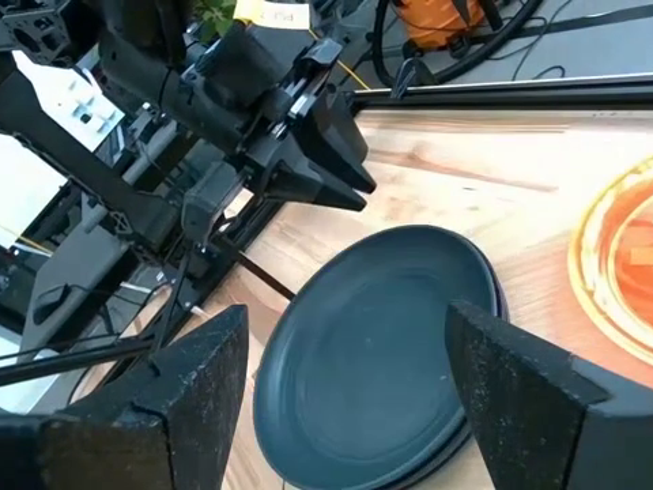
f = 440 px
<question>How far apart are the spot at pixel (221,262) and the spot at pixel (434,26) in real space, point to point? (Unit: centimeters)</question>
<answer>224.9</answer>
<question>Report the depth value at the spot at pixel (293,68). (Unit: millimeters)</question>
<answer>315</answer>
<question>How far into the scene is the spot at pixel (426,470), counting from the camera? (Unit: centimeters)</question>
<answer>22.6</answer>
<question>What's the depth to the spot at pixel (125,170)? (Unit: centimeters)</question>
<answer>96.8</answer>
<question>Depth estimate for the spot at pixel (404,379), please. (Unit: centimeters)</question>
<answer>28.2</answer>
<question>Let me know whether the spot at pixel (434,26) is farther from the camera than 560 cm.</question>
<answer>no</answer>
